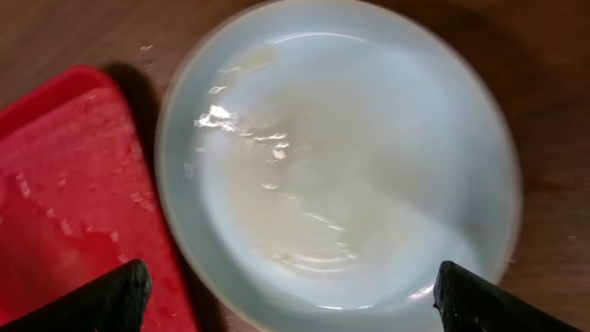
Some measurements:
I need to line up with the plate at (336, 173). How far sideways? Tell me briefly. Answer: For the plate: 25 mm to the right.
What distance separates the plate from the camera? Tell me briefly. Answer: About 169 mm from the camera.
